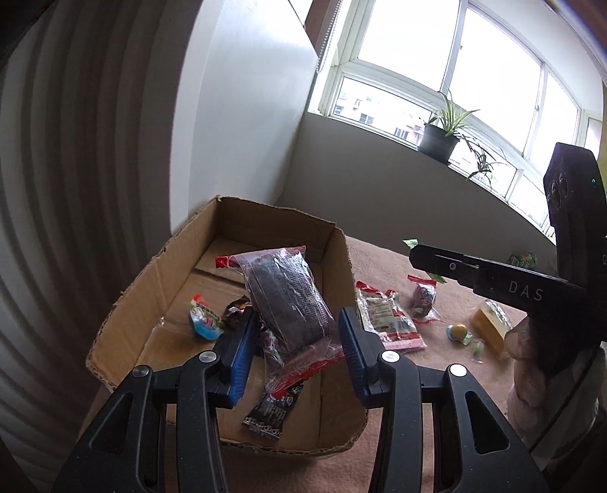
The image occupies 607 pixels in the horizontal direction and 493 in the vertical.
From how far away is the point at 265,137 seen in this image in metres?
0.42

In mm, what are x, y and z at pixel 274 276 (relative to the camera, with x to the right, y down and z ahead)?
(-12, 12, 110)

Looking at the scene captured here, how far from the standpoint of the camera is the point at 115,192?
0.620ft

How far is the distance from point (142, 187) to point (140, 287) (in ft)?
0.33

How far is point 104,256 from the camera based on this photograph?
0.24 metres

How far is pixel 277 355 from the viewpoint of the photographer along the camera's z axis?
99 millimetres

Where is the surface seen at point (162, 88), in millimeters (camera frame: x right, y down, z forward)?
(-105, -127, 124)

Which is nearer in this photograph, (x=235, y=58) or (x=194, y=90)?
(x=194, y=90)

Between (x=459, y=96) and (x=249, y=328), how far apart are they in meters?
1.84

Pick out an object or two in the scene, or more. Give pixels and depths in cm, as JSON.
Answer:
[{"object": "dark bag", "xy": [288, 295], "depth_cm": 10.7}]

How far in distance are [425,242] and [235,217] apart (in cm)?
81.4

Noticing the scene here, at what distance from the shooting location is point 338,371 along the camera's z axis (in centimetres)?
16.1

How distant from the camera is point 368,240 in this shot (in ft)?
2.93

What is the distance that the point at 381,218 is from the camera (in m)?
0.84

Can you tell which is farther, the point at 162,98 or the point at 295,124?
the point at 295,124

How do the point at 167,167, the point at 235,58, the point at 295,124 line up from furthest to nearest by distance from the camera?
the point at 295,124, the point at 235,58, the point at 167,167

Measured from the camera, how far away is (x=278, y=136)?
512 mm

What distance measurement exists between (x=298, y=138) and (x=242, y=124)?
50.2 centimetres
